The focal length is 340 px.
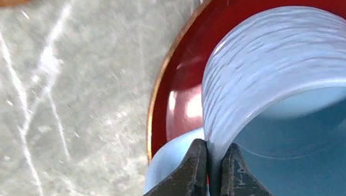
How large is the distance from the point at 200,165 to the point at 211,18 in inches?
5.26

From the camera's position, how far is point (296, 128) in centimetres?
19.5

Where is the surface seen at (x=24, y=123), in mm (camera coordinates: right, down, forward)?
(-108, 19, 271)

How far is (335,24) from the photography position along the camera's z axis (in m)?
0.144

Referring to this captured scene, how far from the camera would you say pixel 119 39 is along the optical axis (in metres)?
0.239

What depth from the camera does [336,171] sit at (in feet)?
0.559

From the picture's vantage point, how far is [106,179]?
0.286 meters

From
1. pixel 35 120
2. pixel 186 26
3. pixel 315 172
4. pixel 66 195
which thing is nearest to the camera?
pixel 315 172

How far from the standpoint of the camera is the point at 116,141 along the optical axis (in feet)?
0.889

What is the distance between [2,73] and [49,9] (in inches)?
2.35

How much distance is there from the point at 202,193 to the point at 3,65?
0.693 feet

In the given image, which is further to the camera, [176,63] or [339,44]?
[176,63]

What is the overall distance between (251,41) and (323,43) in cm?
3.3

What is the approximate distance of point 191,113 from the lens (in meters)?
0.251

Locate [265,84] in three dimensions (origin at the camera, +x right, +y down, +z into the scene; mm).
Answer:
(33, -5, 116)

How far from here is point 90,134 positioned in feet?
0.888

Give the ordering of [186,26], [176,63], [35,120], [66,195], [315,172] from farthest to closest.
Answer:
[66,195] → [35,120] → [176,63] → [186,26] → [315,172]

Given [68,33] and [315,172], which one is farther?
[68,33]

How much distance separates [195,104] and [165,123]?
26 millimetres

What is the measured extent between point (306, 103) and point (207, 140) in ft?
0.283

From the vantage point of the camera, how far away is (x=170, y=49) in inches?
8.26

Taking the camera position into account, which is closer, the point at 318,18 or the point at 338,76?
the point at 338,76

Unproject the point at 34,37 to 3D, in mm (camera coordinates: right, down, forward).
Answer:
(-90, -40, 243)
